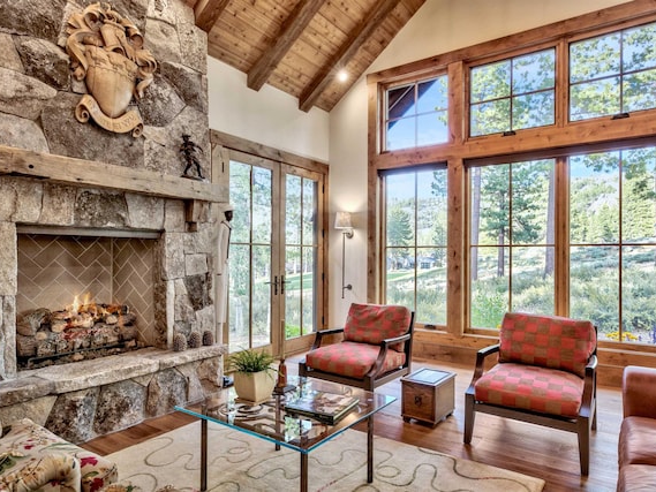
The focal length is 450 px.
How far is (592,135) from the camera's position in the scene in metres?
4.34

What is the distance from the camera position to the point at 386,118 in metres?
5.79

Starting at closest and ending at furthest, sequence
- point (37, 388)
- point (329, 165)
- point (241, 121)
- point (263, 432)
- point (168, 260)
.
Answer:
point (263, 432)
point (37, 388)
point (168, 260)
point (241, 121)
point (329, 165)

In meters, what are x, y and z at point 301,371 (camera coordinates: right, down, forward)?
(-0.22, 1.06, 3.78)

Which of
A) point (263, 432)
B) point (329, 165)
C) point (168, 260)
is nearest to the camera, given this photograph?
point (263, 432)

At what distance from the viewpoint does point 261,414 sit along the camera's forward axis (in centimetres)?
240

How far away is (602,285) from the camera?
173 inches

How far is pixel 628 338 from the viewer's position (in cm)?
423

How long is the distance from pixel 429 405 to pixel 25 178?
10.4 feet

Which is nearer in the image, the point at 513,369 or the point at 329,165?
the point at 513,369

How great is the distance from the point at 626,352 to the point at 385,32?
4.42m

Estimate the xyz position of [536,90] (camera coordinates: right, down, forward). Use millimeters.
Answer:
(2228, -1662, 4714)

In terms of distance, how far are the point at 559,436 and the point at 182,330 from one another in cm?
308

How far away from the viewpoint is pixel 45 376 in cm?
302

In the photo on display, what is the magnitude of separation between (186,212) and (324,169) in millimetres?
2517

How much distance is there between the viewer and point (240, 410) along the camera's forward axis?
8.03ft

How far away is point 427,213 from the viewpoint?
545 cm

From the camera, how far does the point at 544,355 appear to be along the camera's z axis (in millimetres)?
3158

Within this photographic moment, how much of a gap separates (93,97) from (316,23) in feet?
8.57

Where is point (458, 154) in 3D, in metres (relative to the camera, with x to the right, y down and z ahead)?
(1.50, -1.05, 5.11)

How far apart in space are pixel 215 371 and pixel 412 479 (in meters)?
2.13

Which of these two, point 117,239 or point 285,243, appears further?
point 285,243
